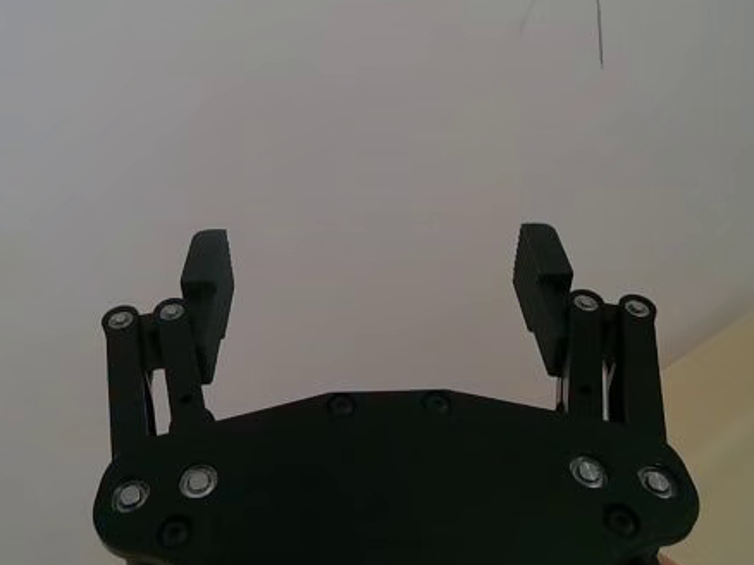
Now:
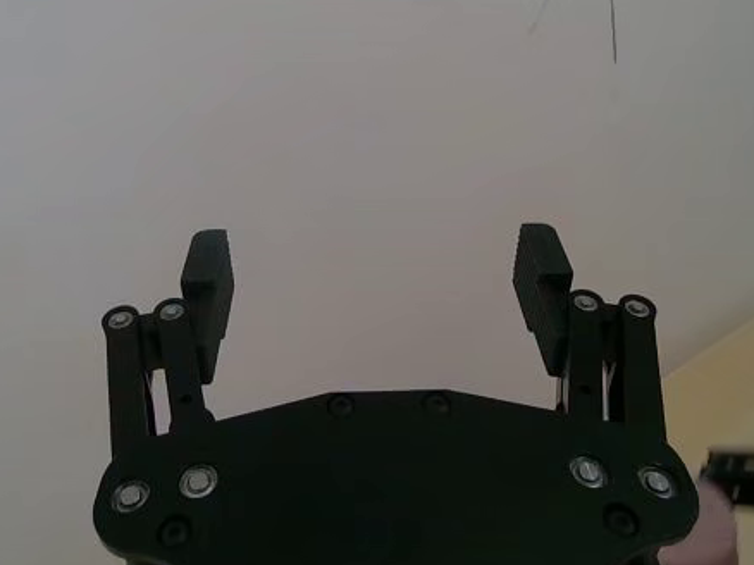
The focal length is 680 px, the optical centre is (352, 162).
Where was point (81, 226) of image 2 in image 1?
[63, 232]
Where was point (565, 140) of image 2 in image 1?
[553, 142]
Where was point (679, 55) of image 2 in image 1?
[666, 57]
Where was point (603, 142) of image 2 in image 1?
[591, 144]
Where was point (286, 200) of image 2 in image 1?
[272, 205]
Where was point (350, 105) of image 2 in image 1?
[336, 109]
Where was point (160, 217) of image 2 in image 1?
[144, 223]
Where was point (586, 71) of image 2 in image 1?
[573, 73]
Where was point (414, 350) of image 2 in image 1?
[402, 355]
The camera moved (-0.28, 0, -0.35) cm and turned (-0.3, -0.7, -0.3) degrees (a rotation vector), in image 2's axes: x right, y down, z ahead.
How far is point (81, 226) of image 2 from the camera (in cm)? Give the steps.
In image 1: (63, 232)
Lens distortion: small
Without the rotation = (63, 232) rotated by (0.3, 0.7, 0.3) degrees = (73, 227)
Parallax in x = 73 - 81 = -8 px, too small to triangulate
Depth ≈ 34.0 cm
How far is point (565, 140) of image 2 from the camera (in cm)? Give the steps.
In image 1: (553, 142)
Lens distortion: small
Without the rotation = (553, 142) rotated by (0.3, 0.7, 0.3) degrees = (562, 139)
Parallax in x = 562 - 565 = -3 px, too small to triangulate
Depth ≈ 48.2 cm
